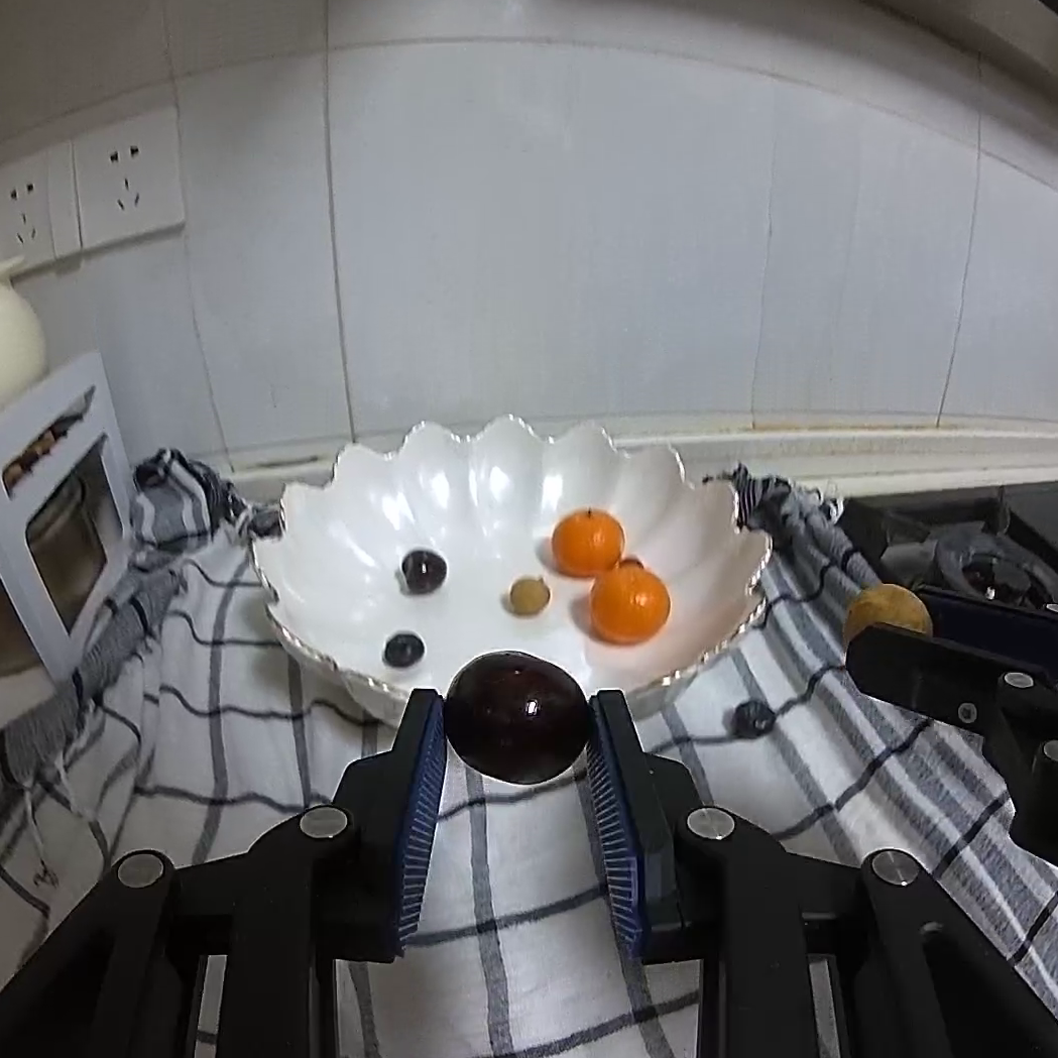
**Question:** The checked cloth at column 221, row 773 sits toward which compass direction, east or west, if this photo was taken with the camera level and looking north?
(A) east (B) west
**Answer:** B

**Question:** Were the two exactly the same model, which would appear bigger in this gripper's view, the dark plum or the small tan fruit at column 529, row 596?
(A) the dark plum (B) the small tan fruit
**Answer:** A

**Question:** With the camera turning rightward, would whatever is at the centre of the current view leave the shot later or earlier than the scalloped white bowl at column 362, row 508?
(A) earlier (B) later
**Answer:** B

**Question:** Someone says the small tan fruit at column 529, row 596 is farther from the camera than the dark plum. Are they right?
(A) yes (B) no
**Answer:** A

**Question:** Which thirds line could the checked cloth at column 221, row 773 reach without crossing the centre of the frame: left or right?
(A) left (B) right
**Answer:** A

